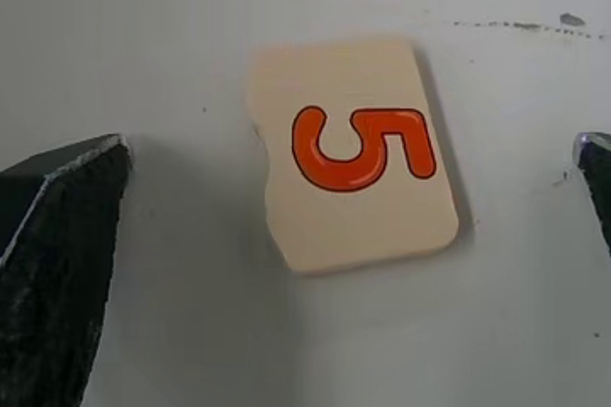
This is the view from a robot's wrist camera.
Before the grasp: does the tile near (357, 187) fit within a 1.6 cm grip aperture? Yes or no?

no

